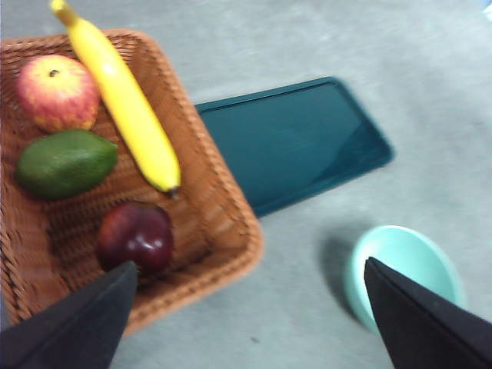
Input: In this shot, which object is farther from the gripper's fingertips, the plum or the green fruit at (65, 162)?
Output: The green fruit.
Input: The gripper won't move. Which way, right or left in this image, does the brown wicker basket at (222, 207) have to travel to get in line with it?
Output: Right.
